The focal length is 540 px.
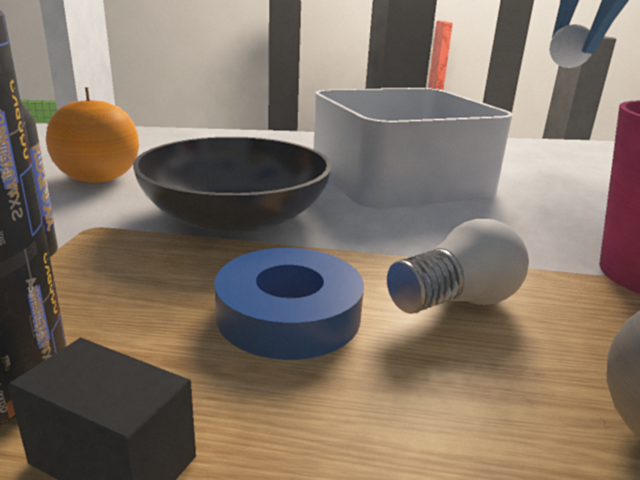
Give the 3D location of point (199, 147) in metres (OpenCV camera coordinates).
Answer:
(-0.089, -0.069, 0.398)

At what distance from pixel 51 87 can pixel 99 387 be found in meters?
3.998

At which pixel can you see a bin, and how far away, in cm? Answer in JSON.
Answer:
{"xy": [410, 147], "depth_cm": 38.1}

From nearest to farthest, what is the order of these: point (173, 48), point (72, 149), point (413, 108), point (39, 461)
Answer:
point (39, 461) < point (72, 149) < point (413, 108) < point (173, 48)

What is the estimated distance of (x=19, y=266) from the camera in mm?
173

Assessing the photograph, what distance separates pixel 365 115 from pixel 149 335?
1.052 feet

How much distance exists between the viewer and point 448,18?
116.74 inches

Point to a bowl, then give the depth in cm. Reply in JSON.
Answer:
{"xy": [232, 175], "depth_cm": 40.4}

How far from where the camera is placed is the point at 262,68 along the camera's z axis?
3.275m

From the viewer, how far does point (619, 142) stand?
0.286 meters

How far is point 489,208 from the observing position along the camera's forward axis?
40.6 centimetres

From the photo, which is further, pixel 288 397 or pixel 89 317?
pixel 89 317

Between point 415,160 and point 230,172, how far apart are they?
0.452 ft

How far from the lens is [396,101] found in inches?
19.61

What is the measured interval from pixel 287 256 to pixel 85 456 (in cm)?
14.0

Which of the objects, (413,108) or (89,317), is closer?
(89,317)

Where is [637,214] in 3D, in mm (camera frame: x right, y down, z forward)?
(166, -13, 280)

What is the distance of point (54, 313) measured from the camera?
198mm

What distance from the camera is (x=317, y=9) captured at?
121.11 inches
